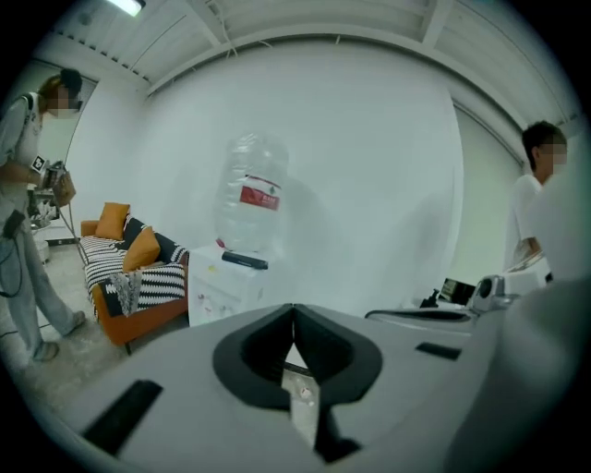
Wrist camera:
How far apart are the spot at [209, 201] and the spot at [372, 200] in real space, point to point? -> 984 millimetres
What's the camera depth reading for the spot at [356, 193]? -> 637 millimetres
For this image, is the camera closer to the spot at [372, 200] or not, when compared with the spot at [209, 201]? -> yes
